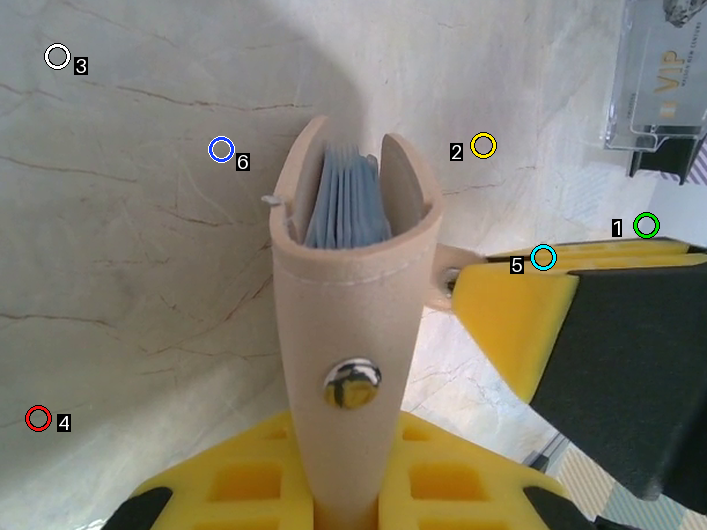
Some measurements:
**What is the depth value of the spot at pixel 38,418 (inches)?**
3.1 inches.

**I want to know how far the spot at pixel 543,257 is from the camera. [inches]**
5.5 inches.

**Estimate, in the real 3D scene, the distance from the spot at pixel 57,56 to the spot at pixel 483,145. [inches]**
5.9 inches.

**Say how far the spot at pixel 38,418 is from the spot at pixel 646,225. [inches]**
28.6 inches.

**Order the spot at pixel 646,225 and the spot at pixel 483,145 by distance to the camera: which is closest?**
The spot at pixel 483,145.

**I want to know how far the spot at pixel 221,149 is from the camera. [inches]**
3.6 inches.

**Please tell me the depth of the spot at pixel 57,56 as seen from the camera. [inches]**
2.6 inches.

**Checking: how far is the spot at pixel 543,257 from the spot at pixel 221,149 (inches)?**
4.0 inches.

